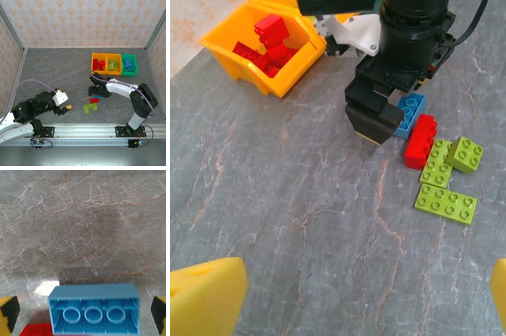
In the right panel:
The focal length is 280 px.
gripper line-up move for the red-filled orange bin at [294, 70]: left: 119 millimeters and up: 22 millimeters
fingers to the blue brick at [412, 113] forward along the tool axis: 306 millimeters
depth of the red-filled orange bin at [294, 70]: 439 millimeters
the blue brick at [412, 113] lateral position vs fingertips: right: 61 millimeters
